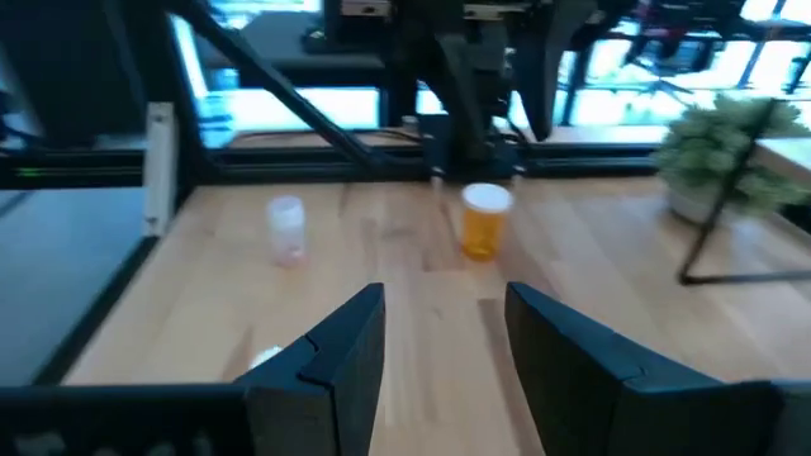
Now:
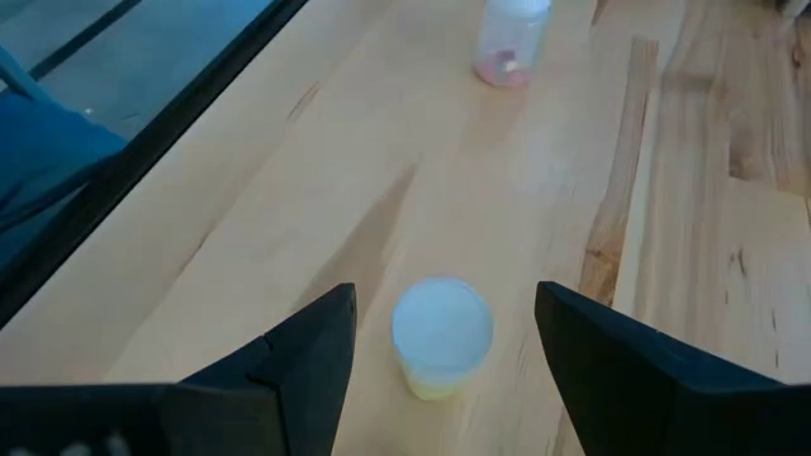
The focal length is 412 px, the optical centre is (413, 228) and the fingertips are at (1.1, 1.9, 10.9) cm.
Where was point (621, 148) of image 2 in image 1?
[369, 276]
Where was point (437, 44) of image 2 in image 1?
[250, 254]
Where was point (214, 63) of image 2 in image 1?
[96, 299]
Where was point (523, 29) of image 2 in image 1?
[298, 233]
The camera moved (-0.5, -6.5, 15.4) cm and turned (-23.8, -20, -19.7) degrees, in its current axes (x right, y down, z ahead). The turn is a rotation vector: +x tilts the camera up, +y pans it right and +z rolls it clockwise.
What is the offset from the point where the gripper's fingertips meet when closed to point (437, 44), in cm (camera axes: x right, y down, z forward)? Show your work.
In image 1: (250, 254)
Lens distortion: small, but the parallax is too slight for a reliable depth
Estimated depth ≈ 25.7 cm
Right of the camera = (x - centre x) * depth / focal length = (437 - 413) * 25.7 / 412 = 1.5 cm
Down from the camera = (y - centre y) * depth / focal length = (44 - 228) * 25.7 / 412 = -11.5 cm
Offset = (right, down, depth) - fingertips = (1.5, -11.5, 25.7) - (1.1, 1.9, 10.9) = (0.4, -13.4, 14.8) cm
Would the fingertips close on that exact spot? no
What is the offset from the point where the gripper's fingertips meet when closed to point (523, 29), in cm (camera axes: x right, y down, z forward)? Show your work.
In image 1: (298, 233)
Lens distortion: too large to triangulate
Estimated depth ≈ 20.8 cm
Right of the camera = (x - centre x) * depth / focal length = (523 - 413) * 20.8 / 412 = 5.6 cm
Down from the camera = (y - centre y) * depth / focal length = (29 - 228) * 20.8 / 412 = -10.0 cm
Offset = (right, down, depth) - fingertips = (5.6, -10.0, 20.8) - (1.1, 1.9, 10.9) = (4.5, -11.9, 9.9) cm
Would the fingertips close on that exact spot? no
